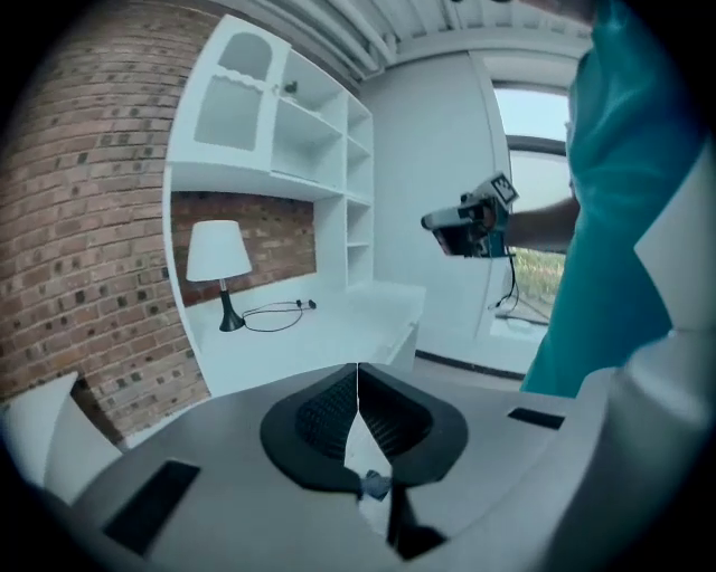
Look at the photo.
How far back from the lens is pixel (338, 340) in cm? No need to be exact. Tell me briefly. Pixel (338, 340) is at a depth of 49 cm.
What distance separates pixel (480, 365) from the camera in cm? No need to be exact. Tell me briefly. Pixel (480, 365) is at a depth of 118 cm.
Camera distance of pixel (453, 158) in cm? No need to be exact. Tell me briefly. The camera sees pixel (453, 158) at a depth of 93 cm.
Which is the more distant of pixel (218, 172) and pixel (439, 191)? Tell me briefly. Of pixel (218, 172) and pixel (439, 191), the one with the larger depth is pixel (439, 191).
